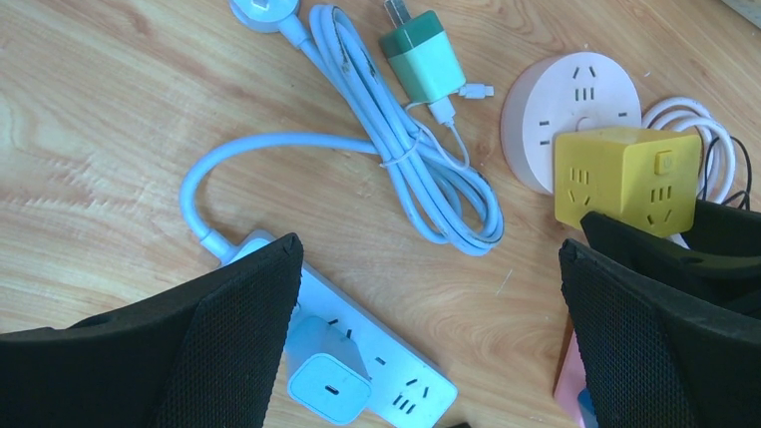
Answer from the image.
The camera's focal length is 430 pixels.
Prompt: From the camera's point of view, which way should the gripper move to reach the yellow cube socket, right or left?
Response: Right.

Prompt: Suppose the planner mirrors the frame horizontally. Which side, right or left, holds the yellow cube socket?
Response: Left.

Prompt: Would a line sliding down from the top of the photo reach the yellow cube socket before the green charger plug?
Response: No.

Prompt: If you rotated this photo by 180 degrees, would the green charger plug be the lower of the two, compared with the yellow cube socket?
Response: Yes.

